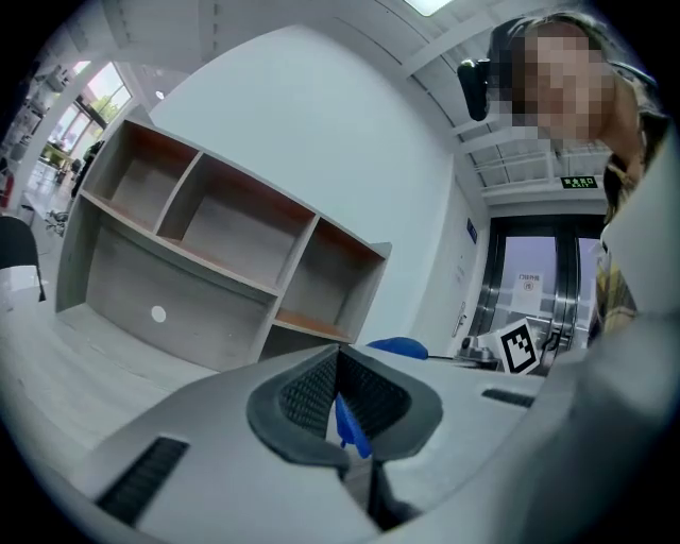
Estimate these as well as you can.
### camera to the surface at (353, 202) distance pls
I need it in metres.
0.573

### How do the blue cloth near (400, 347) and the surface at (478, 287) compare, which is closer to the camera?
blue cloth near (400, 347)

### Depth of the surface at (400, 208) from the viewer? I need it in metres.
0.695

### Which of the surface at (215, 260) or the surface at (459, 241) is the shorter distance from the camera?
surface at (215, 260)

